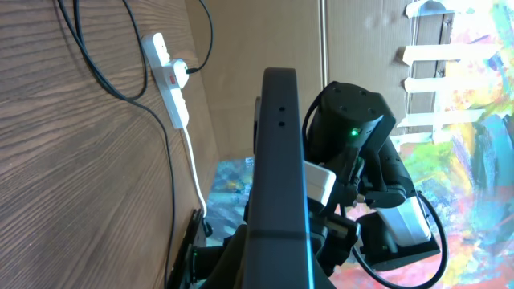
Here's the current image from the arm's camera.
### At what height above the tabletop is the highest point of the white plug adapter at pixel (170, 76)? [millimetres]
52 millimeters

